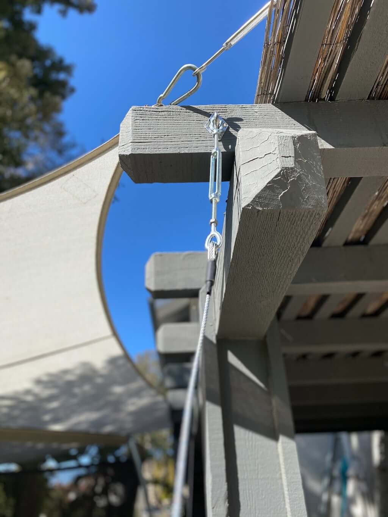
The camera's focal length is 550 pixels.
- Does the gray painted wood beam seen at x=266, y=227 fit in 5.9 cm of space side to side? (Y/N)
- N
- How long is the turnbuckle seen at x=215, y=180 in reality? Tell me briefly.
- It comes to about 21.8 cm.
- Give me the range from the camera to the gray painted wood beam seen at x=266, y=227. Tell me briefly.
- 76.8 cm from the camera.
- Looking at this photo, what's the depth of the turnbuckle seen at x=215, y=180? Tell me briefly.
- Roughly 84.0 cm.
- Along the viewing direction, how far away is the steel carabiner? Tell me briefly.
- The depth is 86.1 cm.
